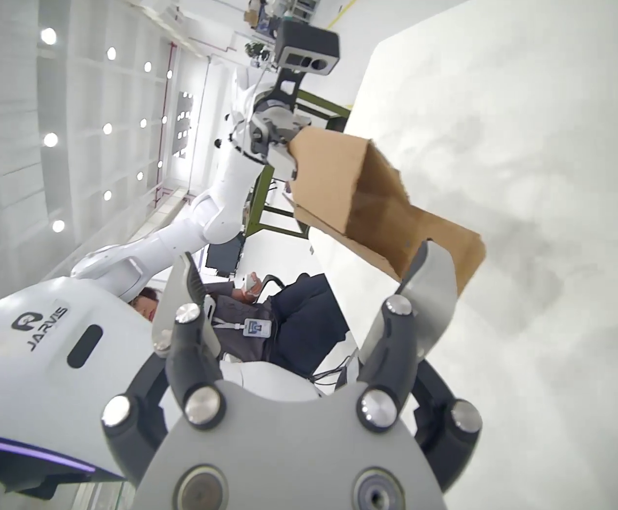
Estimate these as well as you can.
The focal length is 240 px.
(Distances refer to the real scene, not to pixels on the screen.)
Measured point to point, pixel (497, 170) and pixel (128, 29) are 6893 mm apart.
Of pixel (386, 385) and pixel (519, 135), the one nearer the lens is pixel (386, 385).
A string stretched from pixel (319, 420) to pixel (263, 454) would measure 15 mm.
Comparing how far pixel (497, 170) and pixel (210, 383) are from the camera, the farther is pixel (497, 170).
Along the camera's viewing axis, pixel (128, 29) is 3914 mm out.
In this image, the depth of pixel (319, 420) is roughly 58 mm.
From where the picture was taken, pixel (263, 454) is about 52 mm away.
